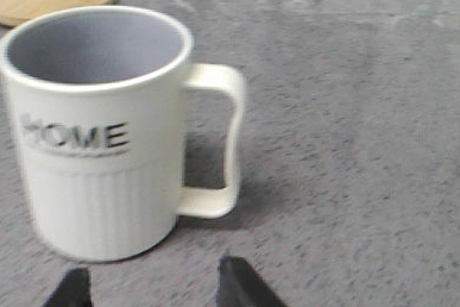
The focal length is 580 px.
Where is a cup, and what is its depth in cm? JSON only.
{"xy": [124, 189], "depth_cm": 25.7}
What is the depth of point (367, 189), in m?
0.321
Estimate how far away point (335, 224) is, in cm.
30.0
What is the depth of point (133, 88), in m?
0.228
